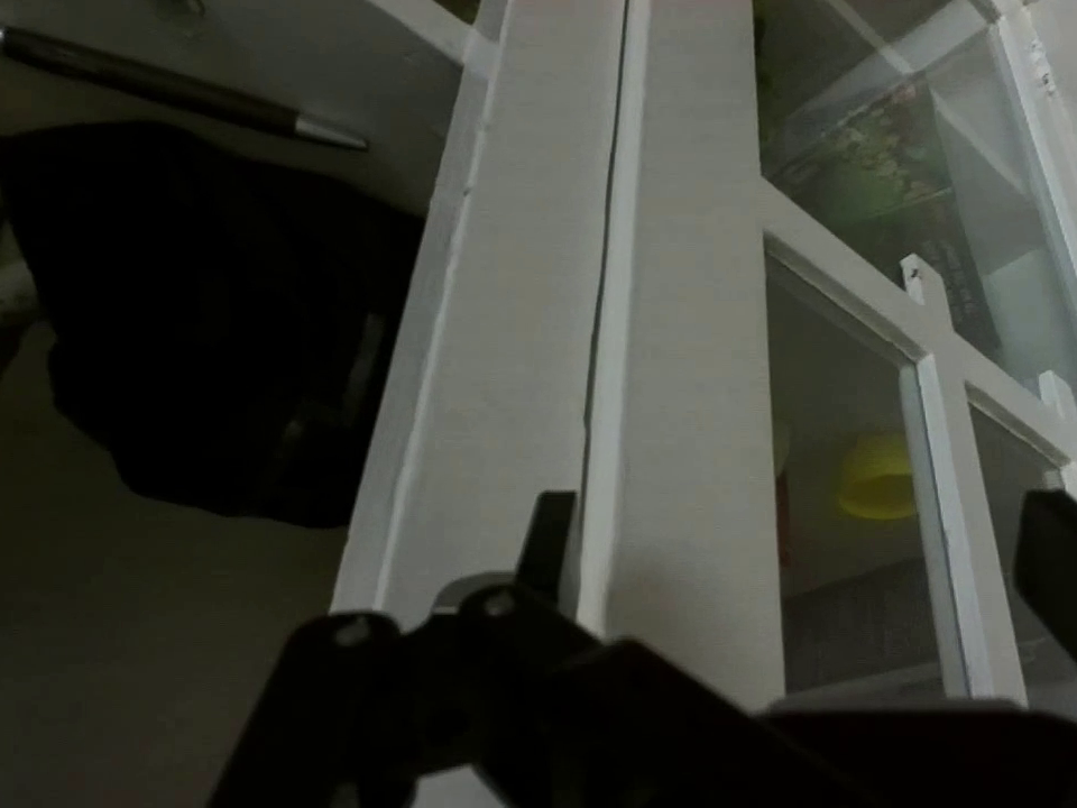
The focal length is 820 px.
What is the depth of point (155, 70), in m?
0.279
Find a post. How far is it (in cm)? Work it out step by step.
Location: (518, 282)
Edges: (411, 288), (592, 333)
Apparent size = √((592 - 411)² + (333 - 288)²) = 187 px
True size ≈ 4.8 cm
Depth = focal length · true size / apparent size = 820 · 4.8 / 187 = 21.0 cm
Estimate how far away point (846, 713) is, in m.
0.096
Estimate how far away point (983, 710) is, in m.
0.095
